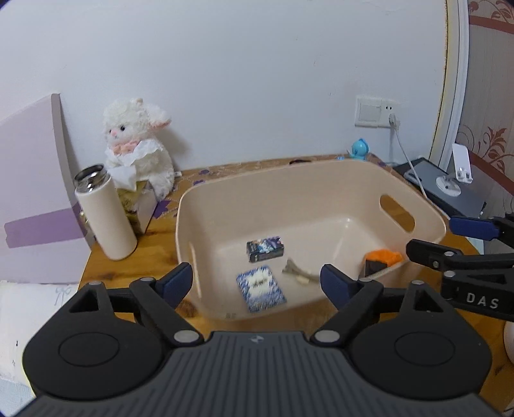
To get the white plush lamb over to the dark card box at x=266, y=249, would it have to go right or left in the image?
Right
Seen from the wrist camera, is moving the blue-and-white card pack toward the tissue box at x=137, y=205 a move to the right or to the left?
Left
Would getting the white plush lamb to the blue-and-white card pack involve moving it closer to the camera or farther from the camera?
Closer
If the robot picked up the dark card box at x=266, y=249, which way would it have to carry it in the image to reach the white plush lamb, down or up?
Up
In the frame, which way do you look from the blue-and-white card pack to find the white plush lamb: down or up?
Up
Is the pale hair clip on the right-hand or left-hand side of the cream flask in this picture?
Right
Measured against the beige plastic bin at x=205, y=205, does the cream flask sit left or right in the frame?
Left
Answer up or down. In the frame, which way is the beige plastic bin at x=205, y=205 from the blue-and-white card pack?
Up
